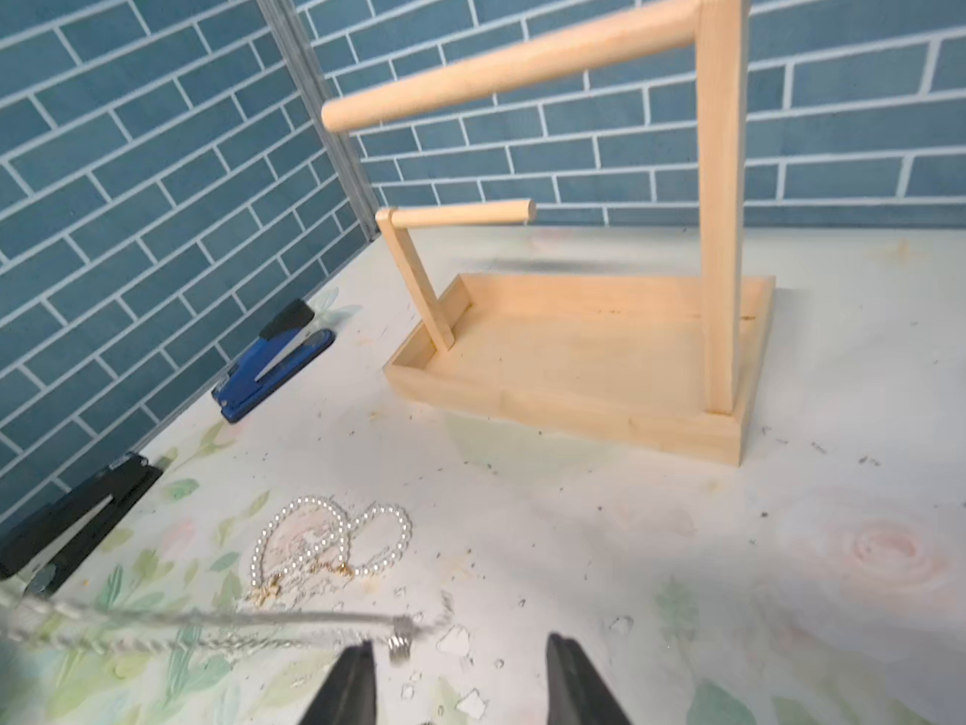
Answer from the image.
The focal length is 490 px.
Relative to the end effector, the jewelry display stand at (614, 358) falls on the right.
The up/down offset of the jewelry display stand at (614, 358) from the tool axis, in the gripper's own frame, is 3.6 inches down.
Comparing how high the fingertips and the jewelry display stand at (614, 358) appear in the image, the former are lower.
